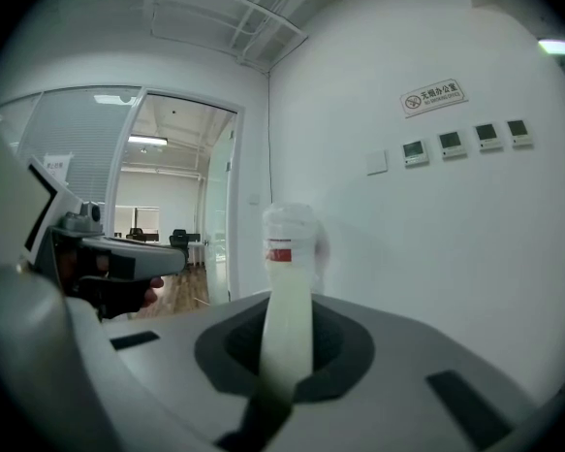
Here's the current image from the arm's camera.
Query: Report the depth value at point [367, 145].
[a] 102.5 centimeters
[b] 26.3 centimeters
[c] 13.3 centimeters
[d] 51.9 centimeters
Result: [d]
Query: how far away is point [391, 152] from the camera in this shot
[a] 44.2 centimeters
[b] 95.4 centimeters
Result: [a]
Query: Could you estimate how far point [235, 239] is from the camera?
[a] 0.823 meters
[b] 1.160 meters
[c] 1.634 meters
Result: [b]
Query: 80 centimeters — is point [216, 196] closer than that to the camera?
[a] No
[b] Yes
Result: [a]
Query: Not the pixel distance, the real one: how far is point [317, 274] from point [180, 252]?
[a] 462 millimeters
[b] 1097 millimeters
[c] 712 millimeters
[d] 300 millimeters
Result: [c]
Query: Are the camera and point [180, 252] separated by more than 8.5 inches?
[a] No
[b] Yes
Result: [a]
